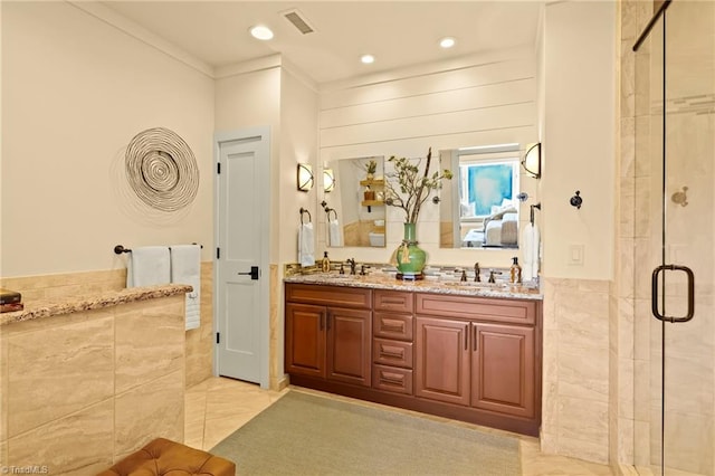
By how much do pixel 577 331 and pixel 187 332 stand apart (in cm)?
295

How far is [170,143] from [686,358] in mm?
3622

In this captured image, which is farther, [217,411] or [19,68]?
[217,411]

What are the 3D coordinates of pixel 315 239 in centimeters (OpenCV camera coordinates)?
(-43, 2, 368)

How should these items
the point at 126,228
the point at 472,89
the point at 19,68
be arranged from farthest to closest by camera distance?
the point at 472,89 → the point at 126,228 → the point at 19,68

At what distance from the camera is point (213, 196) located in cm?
335

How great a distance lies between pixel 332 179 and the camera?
12.0 ft

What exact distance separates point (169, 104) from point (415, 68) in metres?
2.15

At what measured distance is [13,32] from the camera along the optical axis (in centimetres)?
201

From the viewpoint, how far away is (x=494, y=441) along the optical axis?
236 centimetres

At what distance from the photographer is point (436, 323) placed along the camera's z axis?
264cm

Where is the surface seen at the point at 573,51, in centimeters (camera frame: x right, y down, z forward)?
(133, -114, 220)

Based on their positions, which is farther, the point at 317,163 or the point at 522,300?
the point at 317,163

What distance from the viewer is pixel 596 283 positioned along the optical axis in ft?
7.07

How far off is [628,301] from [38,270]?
3337mm

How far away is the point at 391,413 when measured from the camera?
8.87 ft

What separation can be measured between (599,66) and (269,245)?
2647mm

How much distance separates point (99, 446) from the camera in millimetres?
1279

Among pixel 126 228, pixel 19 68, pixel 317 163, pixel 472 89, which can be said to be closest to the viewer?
pixel 19 68

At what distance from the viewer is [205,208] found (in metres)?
3.26

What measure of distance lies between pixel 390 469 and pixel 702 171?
222 centimetres

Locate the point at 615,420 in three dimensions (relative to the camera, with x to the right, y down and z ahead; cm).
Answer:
(144, 102, 200)

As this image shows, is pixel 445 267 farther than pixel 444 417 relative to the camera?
Yes
